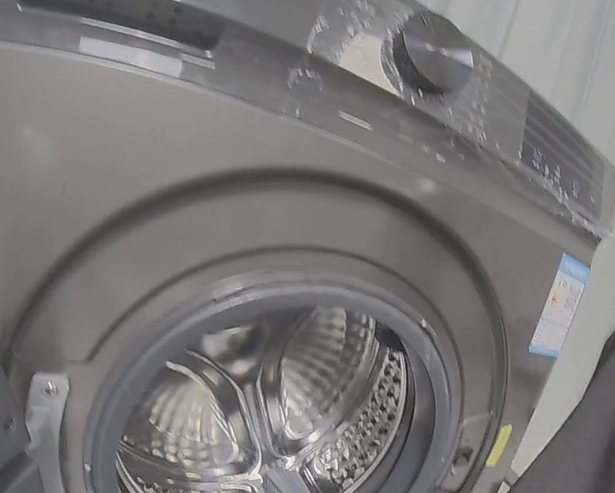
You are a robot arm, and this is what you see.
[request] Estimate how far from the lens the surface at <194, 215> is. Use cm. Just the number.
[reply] 24.2
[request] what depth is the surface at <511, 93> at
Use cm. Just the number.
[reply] 29.7
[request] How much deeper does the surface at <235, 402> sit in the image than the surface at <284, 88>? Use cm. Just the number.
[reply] 33.4
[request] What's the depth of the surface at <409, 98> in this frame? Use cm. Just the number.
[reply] 25.5
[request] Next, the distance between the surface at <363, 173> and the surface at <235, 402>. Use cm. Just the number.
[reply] 44.3
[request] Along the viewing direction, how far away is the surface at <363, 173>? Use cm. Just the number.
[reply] 26.3
